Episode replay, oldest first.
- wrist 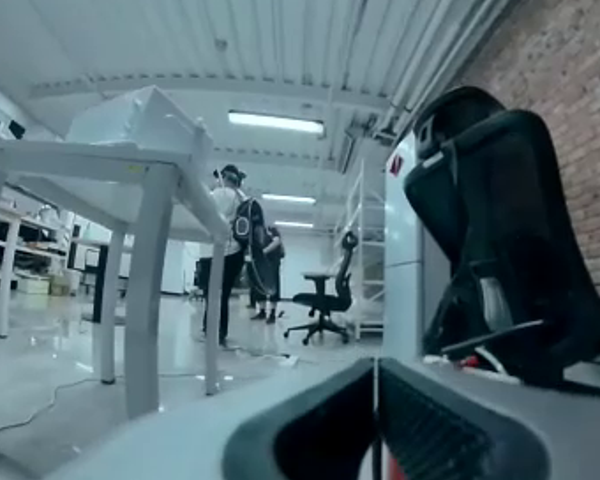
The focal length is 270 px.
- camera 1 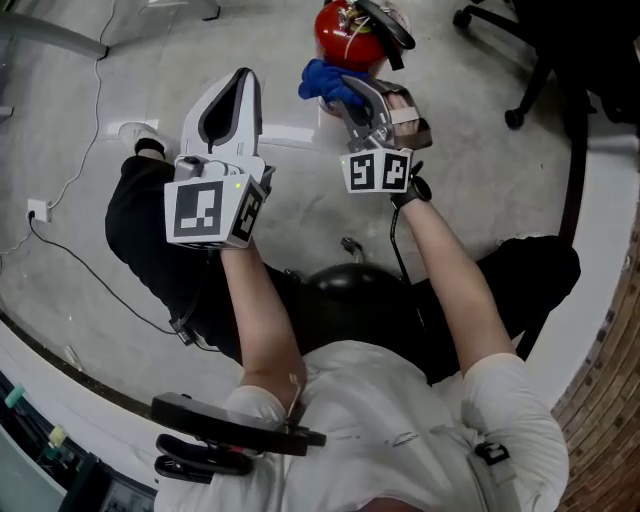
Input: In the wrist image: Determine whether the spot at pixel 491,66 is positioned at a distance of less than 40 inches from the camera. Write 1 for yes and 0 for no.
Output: 0
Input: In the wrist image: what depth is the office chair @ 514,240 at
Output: 19.3 inches
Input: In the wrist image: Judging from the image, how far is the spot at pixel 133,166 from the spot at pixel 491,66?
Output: 88.7 inches
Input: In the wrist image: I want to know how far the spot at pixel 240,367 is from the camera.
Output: 60.4 inches
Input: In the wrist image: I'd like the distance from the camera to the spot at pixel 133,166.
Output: 20.2 inches
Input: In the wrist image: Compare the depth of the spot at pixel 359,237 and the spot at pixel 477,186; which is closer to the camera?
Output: the spot at pixel 477,186
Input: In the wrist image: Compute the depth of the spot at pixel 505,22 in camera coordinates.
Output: 45.8 inches
